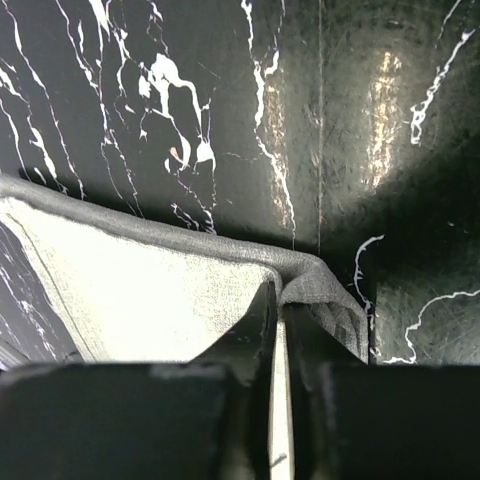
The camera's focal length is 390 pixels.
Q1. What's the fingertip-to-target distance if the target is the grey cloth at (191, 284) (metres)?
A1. about 0.053 m

